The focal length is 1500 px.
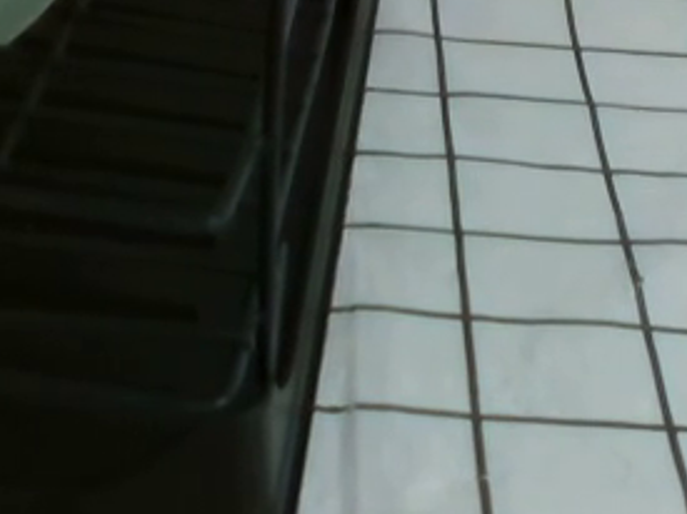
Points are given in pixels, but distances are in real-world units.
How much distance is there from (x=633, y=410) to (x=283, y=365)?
0.12 metres

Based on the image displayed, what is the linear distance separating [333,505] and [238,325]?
5.0cm

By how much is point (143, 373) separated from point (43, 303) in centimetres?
6.2

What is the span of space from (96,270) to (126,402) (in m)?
0.10

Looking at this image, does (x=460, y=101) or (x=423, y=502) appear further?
(x=460, y=101)

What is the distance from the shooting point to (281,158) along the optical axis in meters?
0.32

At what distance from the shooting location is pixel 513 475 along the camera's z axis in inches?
14.87

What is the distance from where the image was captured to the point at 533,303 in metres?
0.44

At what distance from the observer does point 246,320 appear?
1.240 feet

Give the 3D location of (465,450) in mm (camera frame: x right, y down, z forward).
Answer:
(31, 50, 383)

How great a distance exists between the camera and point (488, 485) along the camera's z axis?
374 millimetres

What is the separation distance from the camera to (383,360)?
40.8 centimetres

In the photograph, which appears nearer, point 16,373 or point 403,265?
point 16,373

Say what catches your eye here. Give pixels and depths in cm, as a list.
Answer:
- rack (16, 400): 31.4 cm

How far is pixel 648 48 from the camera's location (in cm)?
57.1

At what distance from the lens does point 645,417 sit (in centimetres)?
40.0

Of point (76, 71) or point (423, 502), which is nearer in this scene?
point (423, 502)

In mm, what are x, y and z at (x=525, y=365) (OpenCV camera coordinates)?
(50, 30, 413)
